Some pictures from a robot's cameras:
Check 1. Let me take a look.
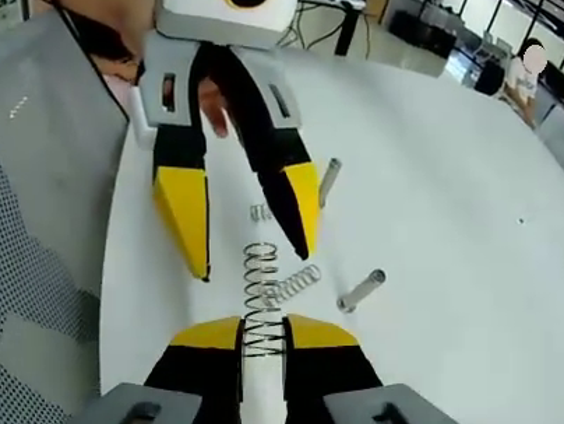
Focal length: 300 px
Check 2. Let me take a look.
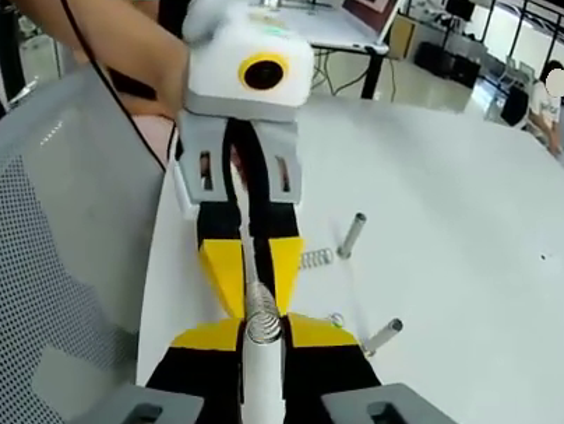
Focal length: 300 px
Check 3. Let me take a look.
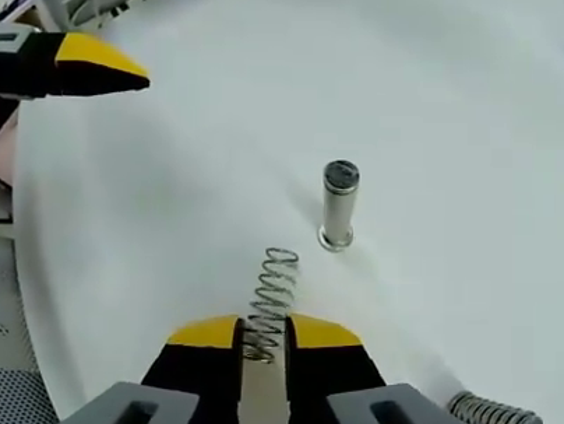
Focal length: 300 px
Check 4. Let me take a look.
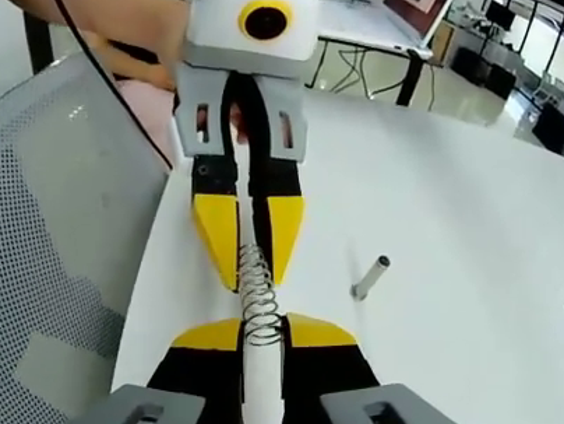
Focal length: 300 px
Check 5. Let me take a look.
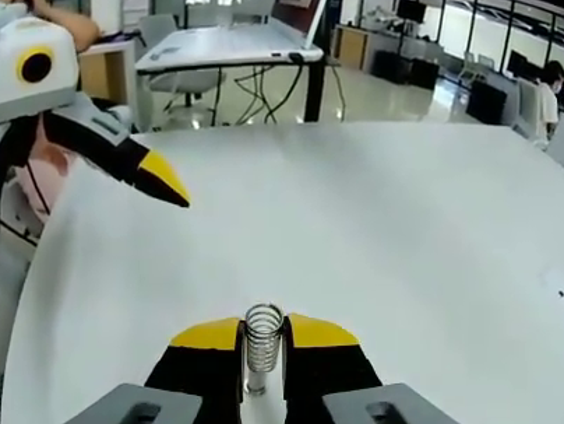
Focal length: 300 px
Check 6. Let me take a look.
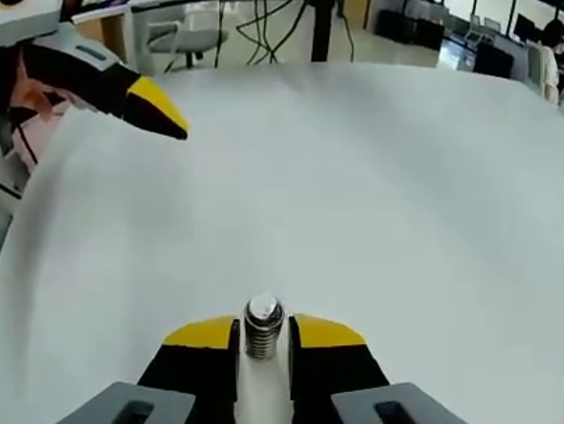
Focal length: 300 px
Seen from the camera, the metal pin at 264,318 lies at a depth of 11.5 cm.
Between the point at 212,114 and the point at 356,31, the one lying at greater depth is the point at 356,31.
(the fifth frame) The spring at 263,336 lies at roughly 11.8 cm from the camera.
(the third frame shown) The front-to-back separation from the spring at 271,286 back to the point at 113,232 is 2.2 cm.
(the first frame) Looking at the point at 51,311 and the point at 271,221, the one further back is the point at 271,221.
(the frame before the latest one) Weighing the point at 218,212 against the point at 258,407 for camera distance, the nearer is the point at 258,407.
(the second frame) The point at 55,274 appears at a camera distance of 17.9 cm.
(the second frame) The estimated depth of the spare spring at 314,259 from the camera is 30.6 cm.
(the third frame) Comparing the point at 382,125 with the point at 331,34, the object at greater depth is the point at 331,34.
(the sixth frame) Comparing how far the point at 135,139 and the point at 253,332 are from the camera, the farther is the point at 135,139.
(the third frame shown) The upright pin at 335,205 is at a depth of 9.8 cm.
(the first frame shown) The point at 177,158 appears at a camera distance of 12.2 cm.
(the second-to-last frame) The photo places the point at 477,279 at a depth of 27.2 cm.
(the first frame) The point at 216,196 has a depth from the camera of 28.1 cm.
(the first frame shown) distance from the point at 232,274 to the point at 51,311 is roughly 15.4 cm
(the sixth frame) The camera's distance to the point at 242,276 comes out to 18.0 cm.
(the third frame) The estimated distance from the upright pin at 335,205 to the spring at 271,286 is 5.7 cm.
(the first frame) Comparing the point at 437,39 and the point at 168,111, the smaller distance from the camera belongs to the point at 168,111.
